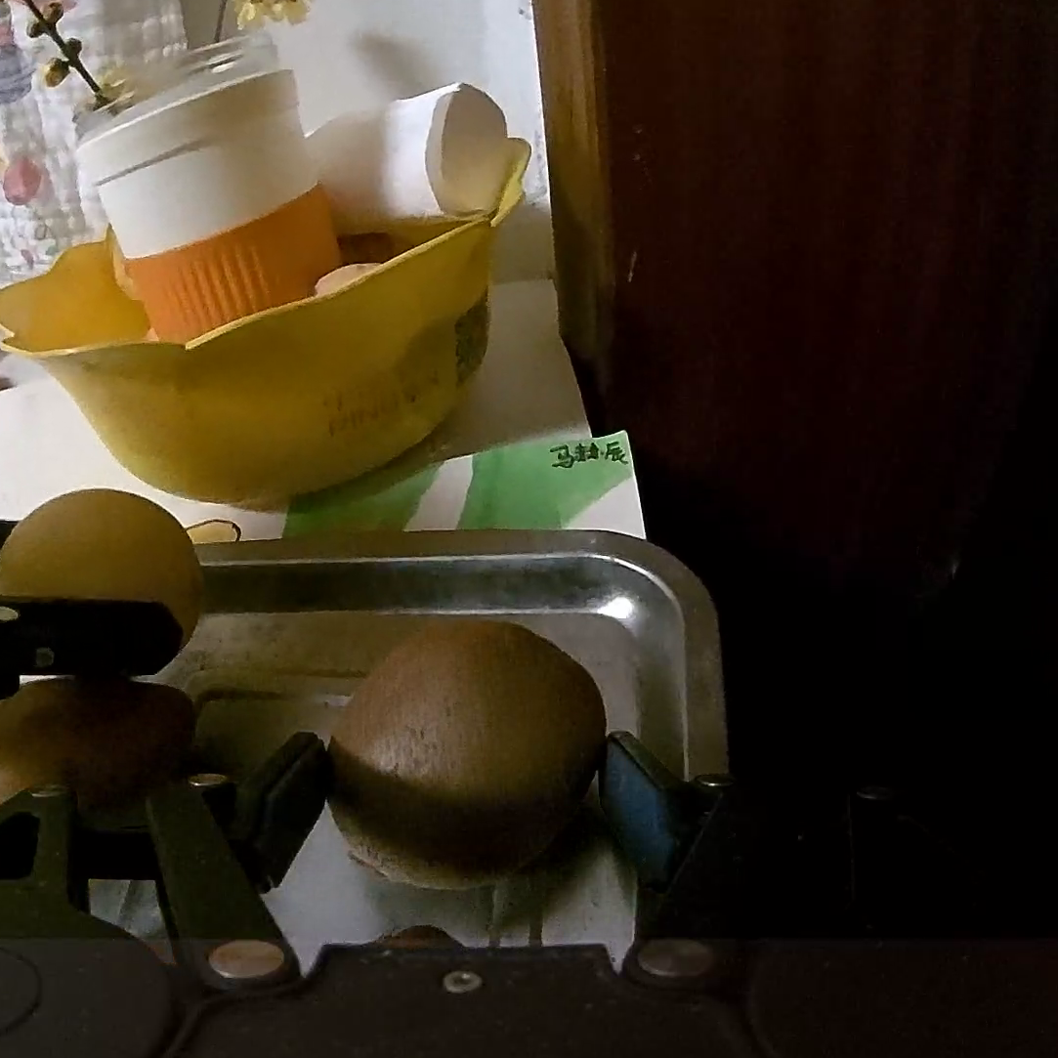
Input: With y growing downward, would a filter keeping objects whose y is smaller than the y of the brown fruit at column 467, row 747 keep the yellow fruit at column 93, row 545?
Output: yes
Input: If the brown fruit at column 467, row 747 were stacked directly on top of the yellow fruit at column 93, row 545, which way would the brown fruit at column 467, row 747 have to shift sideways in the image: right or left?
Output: left
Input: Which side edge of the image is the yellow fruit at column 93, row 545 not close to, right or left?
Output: right
